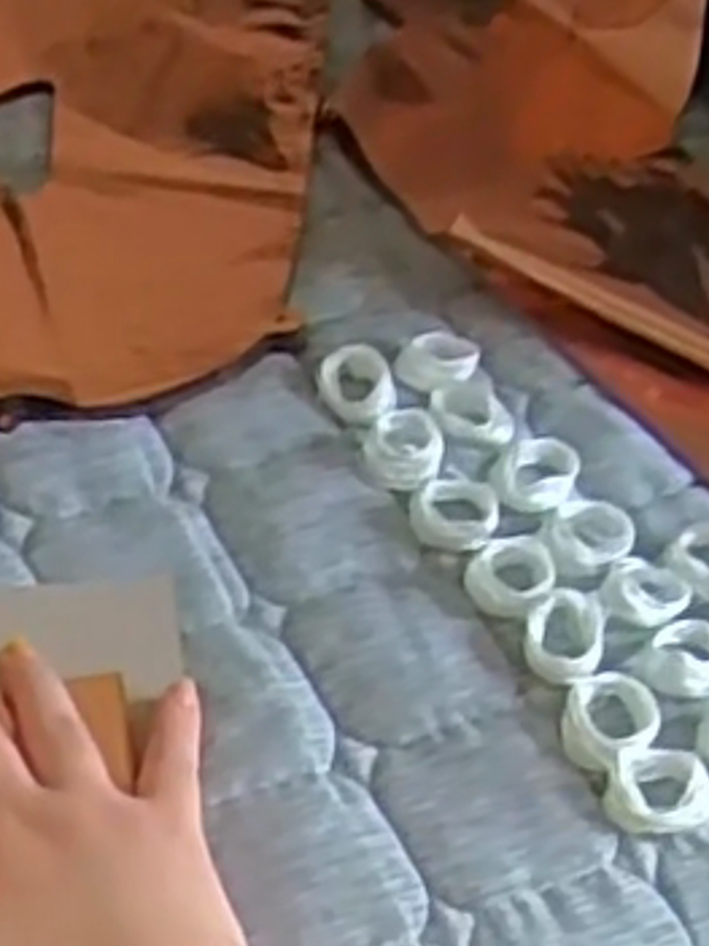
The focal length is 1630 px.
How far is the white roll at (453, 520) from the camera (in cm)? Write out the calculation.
Endpoints: (408, 515), (500, 515)
Physical size ≈ 3.1 cm
Size in the image = 500 − 408 = 92 px
Distance = focal length × physical size ÷ size in the image = 1630 × 3.1 ÷ 92 = 54.9 cm
